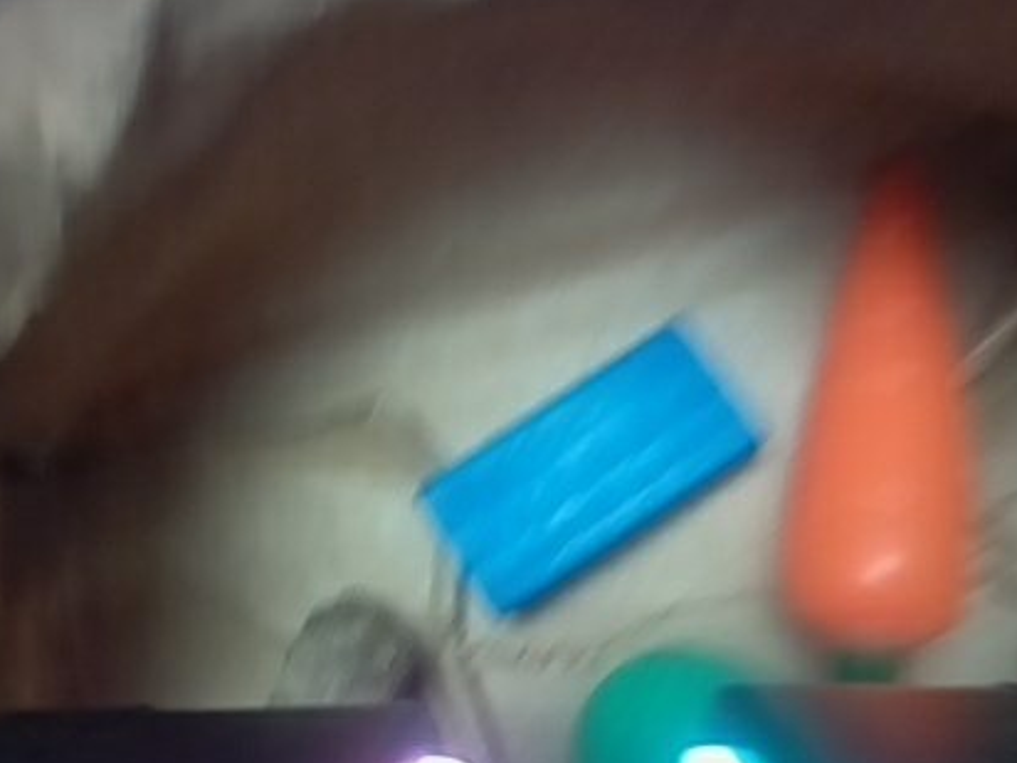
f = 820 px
Cropping away the half of the image with the toy carrot, which half would be kept, right or left? -> left
Which way, right or left in the camera's view, would the blue block located at <591, 465> move if kicked on the side turned toward the toy carrot? -> left
